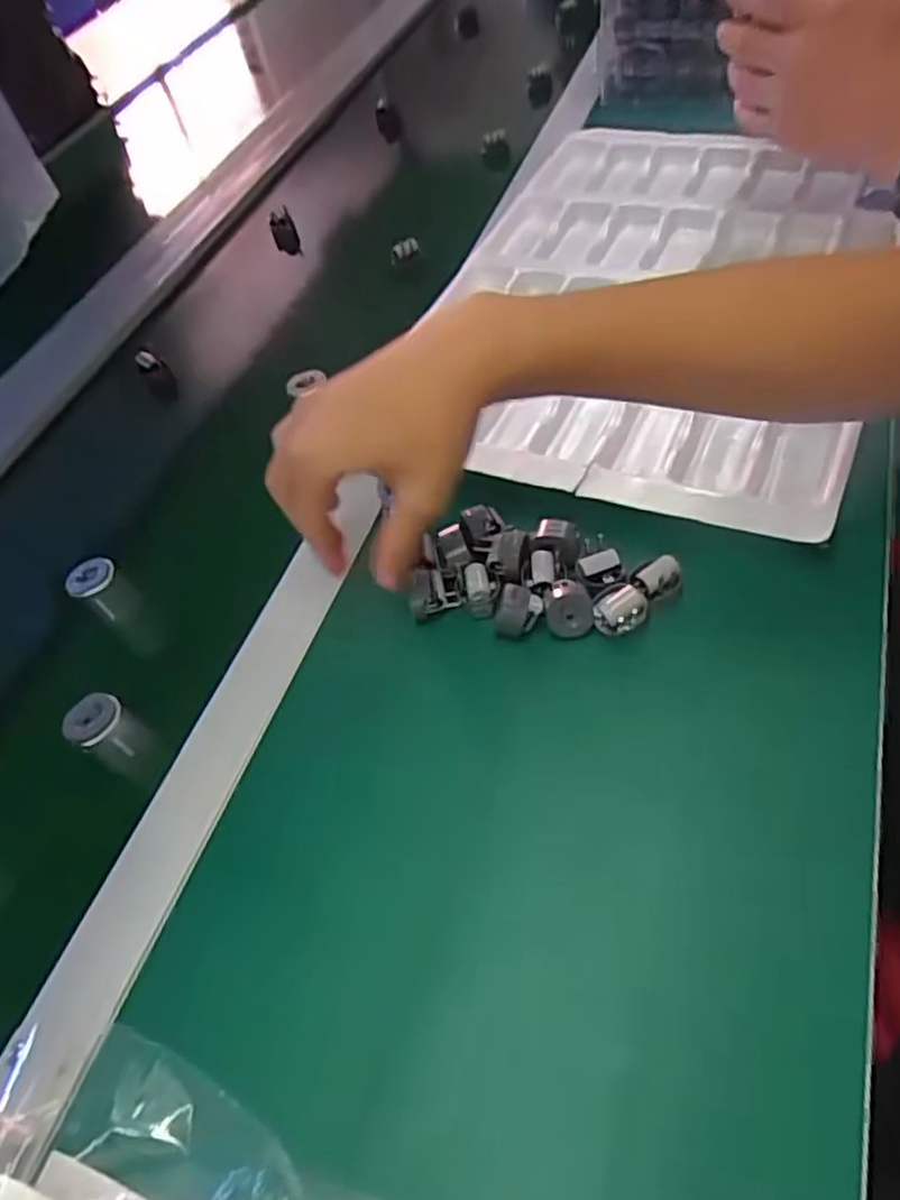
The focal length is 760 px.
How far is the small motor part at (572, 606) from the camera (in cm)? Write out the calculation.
Edge pixels: (569, 579), (569, 640)
Actual size: about 3.3 cm
Size in pixels = 640 - 579 = 61 px
Depth = focal length * actual size / size in pixels = 760 * 3.3 / 61 = 41.1 cm
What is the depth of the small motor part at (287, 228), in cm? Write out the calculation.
Edge pixels: (281, 206), (299, 255)
Actual size: about 5.4 cm
Size in pixels = sqrt((299 - 281)^2 + (255 - 206)^2) = 52 px
Depth = focal length * actual size / size in pixels = 760 * 5.4 / 52 = 78.9 cm
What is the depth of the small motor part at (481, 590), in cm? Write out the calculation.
Edge pixels: (478, 562), (481, 618)
Actual size: about 3.2 cm
Size in pixels = sqrt((481 - 478)^2 + (618 - 562)^2) = 56 px
Depth = focal length * actual size / size in pixels = 760 * 3.2 / 56 = 43.4 cm
